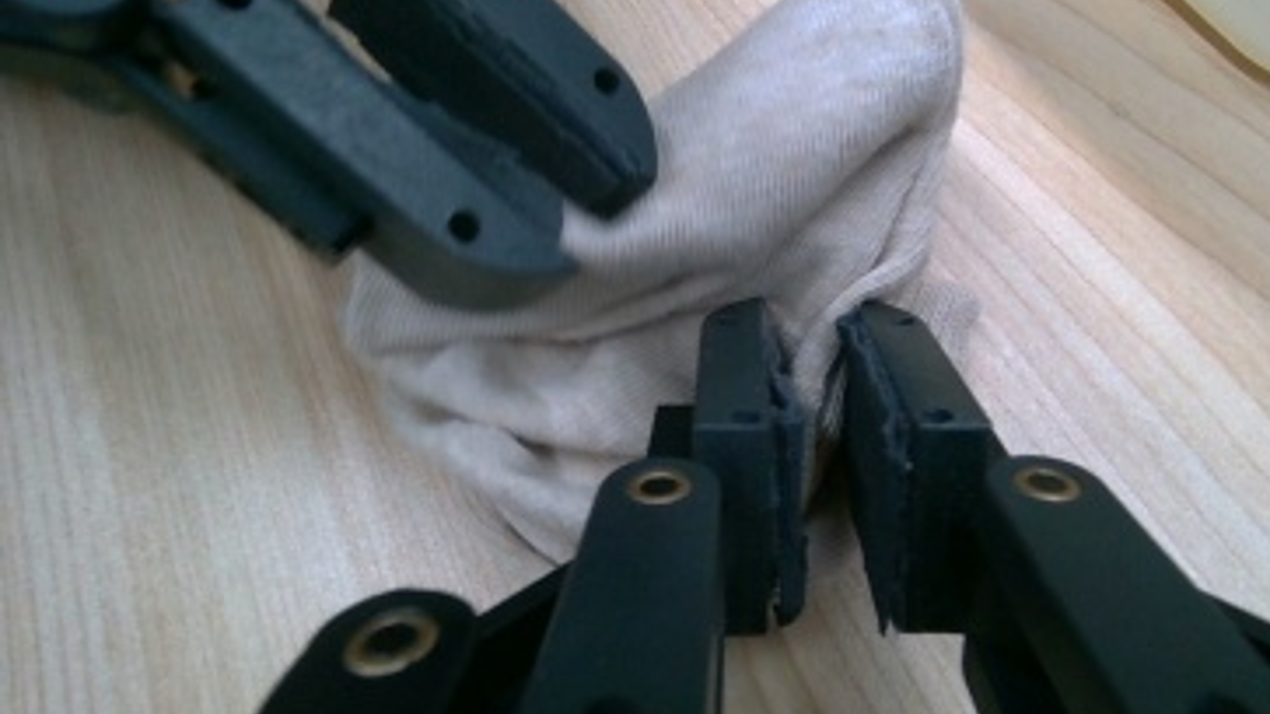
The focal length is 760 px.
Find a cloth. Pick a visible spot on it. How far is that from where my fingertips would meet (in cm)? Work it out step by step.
Where the fingertips would meet: pixel (800, 355), depth ≈ 11.2 cm
Cloth: pixel (788, 155), depth ≈ 8.1 cm
Ahead = object depth - fingertip depth = 8.1 - 11.2 = -3.1 cm
Right of the fingertips ≈ -0.4 cm
Down from the fingertips ≈ -2.3 cm
Distance = √(ahead² + right² + down²) = √((-3.1)² + (-0.4)² + (-2.3)²) = 3.9 cm
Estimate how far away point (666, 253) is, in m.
0.087
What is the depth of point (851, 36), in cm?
8.5
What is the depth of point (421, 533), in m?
0.109
